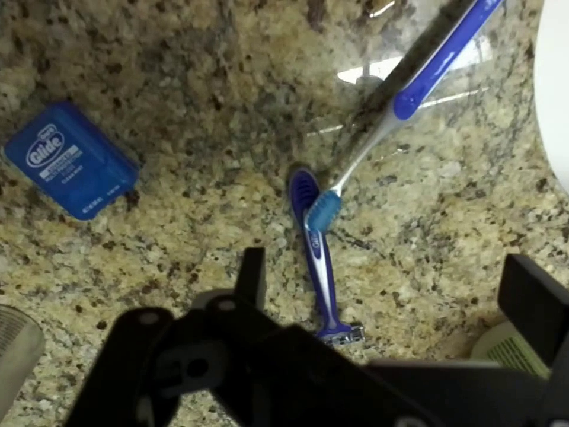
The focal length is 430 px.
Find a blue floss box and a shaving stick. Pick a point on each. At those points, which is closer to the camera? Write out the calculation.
Blue floss box: pixel (69, 160), depth ≈ 20.7 cm
Shaving stick: pixel (326, 285), depth ≈ 24.2 cm
Depths: 20.7 < 24.2
Closer to the camera: blue floss box
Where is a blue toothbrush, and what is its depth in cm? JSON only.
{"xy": [438, 65], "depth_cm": 19.5}
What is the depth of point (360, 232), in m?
0.251
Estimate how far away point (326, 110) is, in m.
0.219
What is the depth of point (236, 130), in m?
0.221
